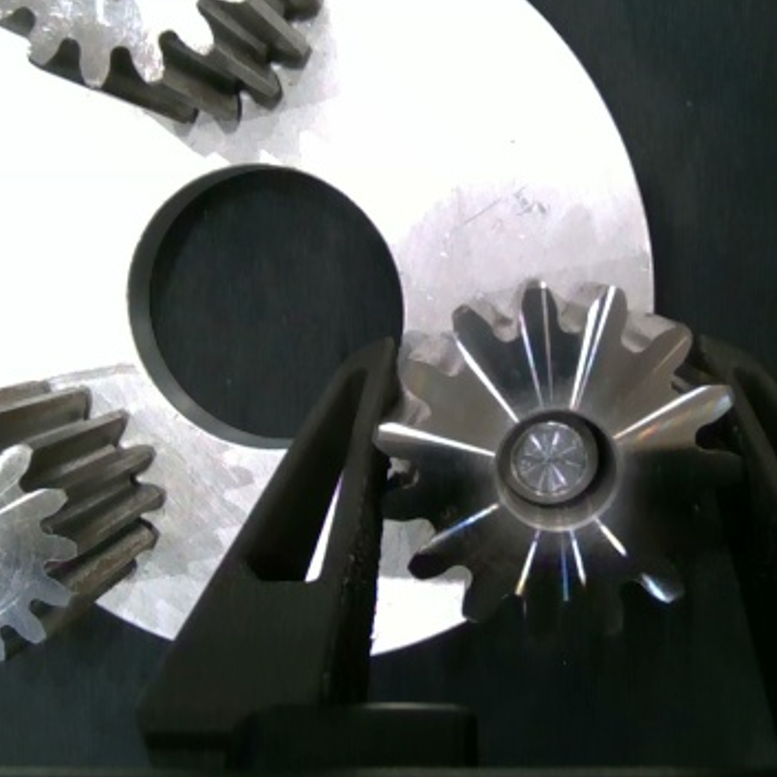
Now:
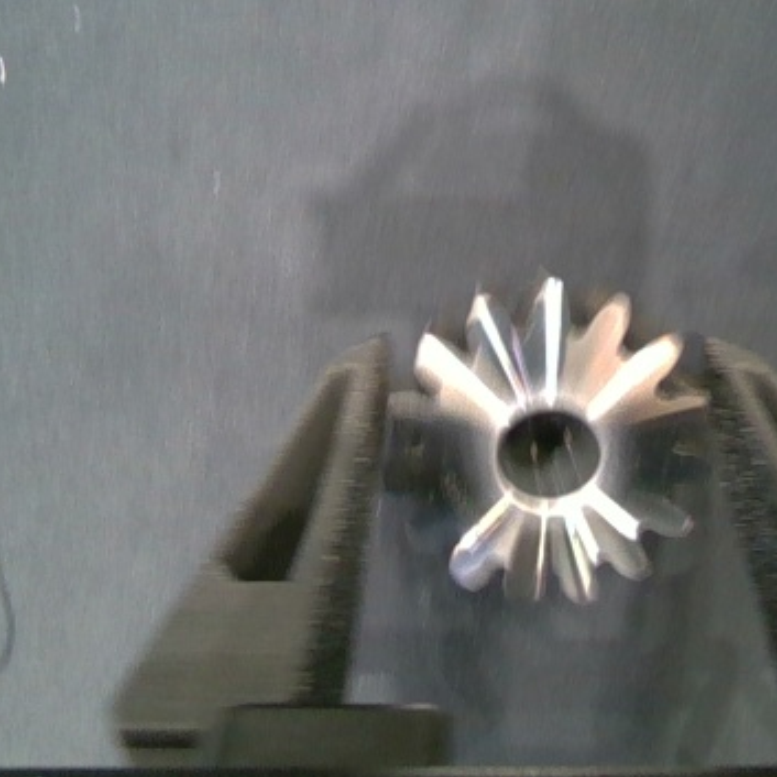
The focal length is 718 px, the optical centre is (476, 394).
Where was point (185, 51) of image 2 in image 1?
out of view
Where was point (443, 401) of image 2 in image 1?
moved
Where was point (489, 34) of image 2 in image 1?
out of view
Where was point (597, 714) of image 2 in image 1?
out of view
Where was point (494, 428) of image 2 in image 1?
moved
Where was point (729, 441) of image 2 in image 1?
on the gripper
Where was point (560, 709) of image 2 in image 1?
out of view
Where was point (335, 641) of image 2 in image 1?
on the gripper
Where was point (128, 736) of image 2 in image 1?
on the gripper
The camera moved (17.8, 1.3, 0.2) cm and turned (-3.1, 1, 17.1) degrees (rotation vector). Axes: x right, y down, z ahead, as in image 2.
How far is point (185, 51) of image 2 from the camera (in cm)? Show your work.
Same point in image 1: out of view, so can't triangulate
Estimated depth ≈ 12.3 cm
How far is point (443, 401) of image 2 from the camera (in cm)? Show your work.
Same point in image 1: it moved, so can't triangulate
Estimated depth ≈ 10.6 cm
